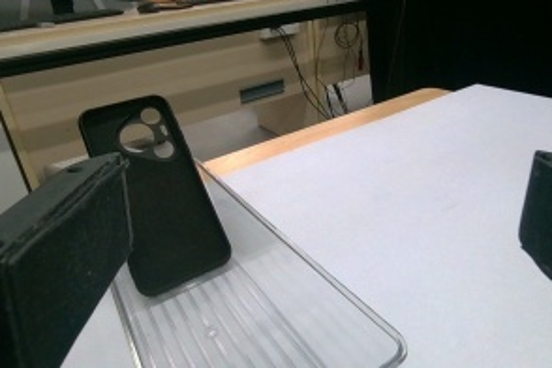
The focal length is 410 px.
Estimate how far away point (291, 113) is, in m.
2.062
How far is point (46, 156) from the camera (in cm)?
133.9
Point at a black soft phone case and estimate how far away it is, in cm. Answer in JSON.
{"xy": [181, 245], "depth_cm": 32.5}
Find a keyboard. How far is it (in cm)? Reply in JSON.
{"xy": [4, 25], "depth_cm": 137.7}
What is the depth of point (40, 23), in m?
1.373
